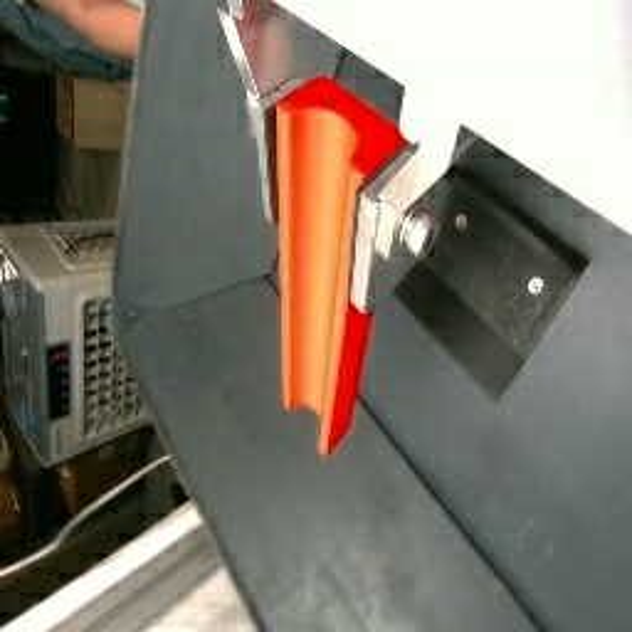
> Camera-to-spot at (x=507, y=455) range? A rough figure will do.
0.36 metres
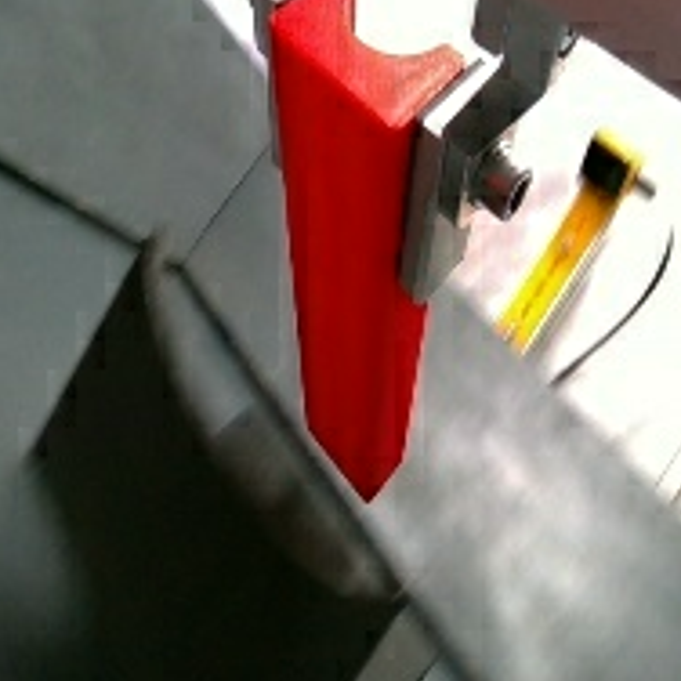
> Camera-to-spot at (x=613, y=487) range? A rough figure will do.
0.42 metres
